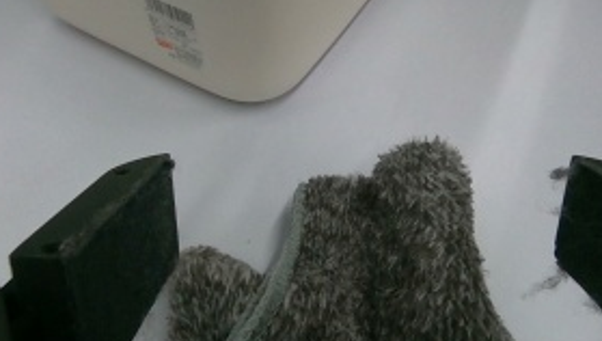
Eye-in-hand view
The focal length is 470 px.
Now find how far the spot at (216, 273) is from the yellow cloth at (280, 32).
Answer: I'd need a view that shows the yellow cloth, and this one doesn't.
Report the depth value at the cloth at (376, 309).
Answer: Looks like 16.0 centimetres.
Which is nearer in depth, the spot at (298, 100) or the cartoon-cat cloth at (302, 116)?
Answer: I can't answer that: there isn't a cartoon-cat cloth in the photo.
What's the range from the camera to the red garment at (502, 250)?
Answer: This image doesn't seem to have a red garment in it.
